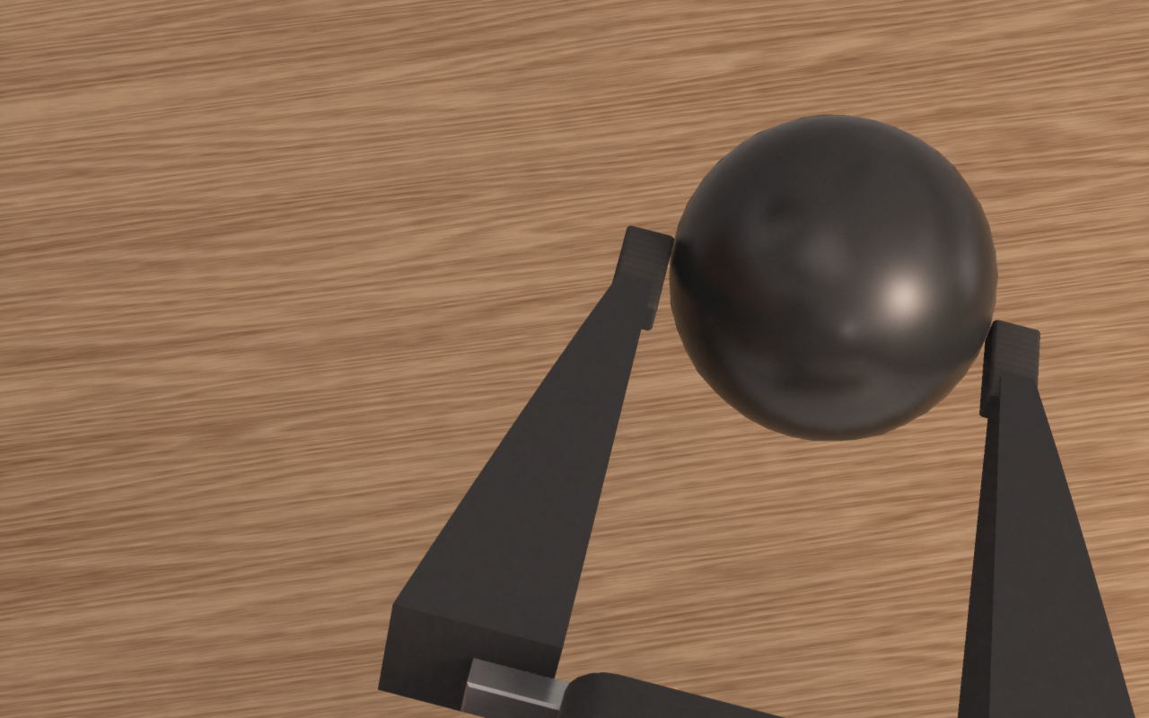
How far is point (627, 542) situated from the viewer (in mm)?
2026

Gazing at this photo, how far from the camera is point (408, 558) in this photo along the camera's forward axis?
2033 millimetres

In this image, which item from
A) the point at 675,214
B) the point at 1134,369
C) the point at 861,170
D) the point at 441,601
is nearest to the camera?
the point at 441,601

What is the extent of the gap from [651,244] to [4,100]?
2.232m

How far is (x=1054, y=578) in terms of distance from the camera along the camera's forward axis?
38.6 centimetres

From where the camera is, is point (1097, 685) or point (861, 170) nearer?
point (1097, 685)

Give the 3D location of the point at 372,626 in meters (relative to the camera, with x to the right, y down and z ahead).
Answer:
(-0.185, 0.244, 1.983)

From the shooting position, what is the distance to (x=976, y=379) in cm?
213.3

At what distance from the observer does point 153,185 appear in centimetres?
242.0

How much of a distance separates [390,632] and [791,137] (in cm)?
13.5

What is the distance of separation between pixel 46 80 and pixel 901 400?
89.35 inches

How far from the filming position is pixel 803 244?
0.413 m

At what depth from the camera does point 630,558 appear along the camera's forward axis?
201.3cm

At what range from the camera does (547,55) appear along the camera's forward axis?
8.283ft

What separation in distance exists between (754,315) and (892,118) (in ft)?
6.654

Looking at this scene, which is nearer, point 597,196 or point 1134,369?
point 1134,369

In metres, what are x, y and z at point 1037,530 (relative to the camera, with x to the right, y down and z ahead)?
(0.084, 0.031, 0.394)
